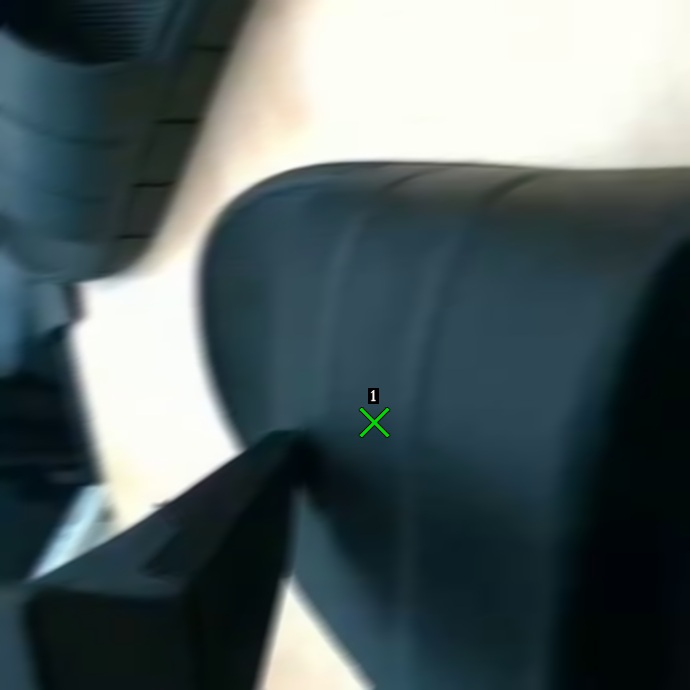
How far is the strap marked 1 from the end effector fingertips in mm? The gap between the jaw tips and the strap marked 1 is about 18 mm.
